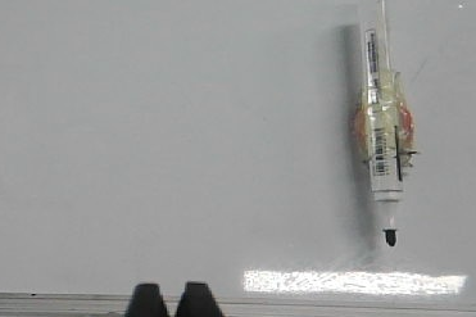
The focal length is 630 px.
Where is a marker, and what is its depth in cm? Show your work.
Position in the image: (382, 116)
Edge pixels: (357, 114), (408, 110)
Span in the image = sqrt((408 - 357)^2 + (114 - 110)^2) = 51 px
Real span: about 2.6 cm
Depth = focal length * real span / span in the image = 630 * 2.6 / 51 = 32.1 cm
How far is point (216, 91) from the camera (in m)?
0.35
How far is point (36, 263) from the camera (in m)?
0.33
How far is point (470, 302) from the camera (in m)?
0.32
